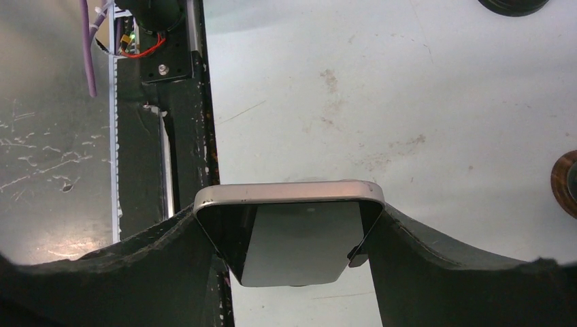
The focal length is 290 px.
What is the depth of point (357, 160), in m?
0.38
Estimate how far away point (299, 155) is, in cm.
38.3
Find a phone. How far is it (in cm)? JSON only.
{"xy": [285, 228], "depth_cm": 11.6}
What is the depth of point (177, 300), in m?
0.10
